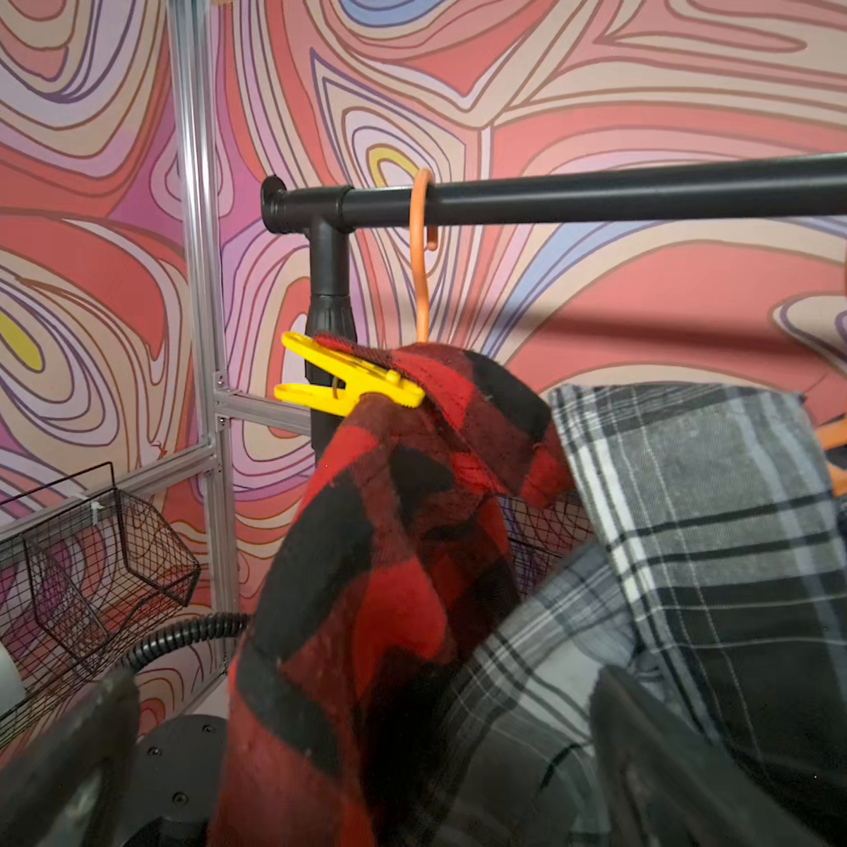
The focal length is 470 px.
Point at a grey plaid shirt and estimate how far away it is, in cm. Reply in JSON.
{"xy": [733, 572], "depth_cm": 13.8}
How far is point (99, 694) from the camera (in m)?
0.080
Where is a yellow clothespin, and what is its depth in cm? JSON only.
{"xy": [366, 377], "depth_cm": 18.0}
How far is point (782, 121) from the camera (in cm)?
41.0
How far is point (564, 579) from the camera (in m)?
0.159
